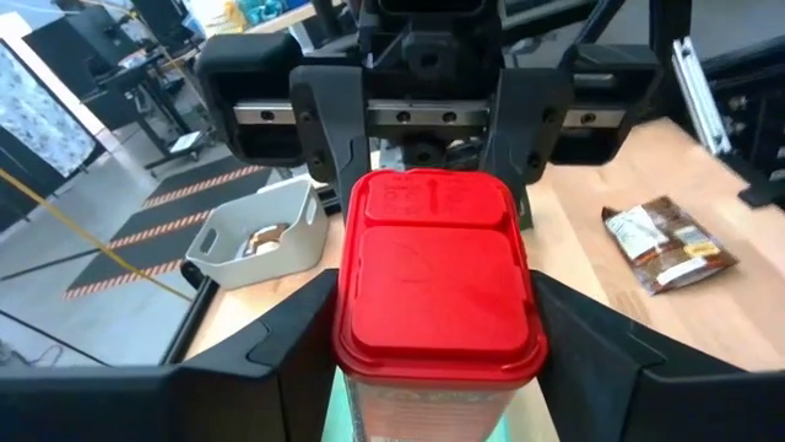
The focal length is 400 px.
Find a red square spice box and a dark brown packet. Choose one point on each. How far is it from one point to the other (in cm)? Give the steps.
Red square spice box: at (439, 343), depth ≈ 7.8 cm
Dark brown packet: at (675, 253), depth ≈ 38.2 cm
Gap across the image ≈ 26.3 cm
Depth gap = 38.2 - 7.8 = 30.4 cm
Total distance = √(gap across the image² + depth gap²) = √(26.3² + 30.4²) = 40.2 cm
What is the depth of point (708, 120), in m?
0.486
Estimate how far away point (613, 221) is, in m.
0.442
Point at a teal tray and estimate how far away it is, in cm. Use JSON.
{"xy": [339, 419], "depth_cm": 39.2}
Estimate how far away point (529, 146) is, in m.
0.145
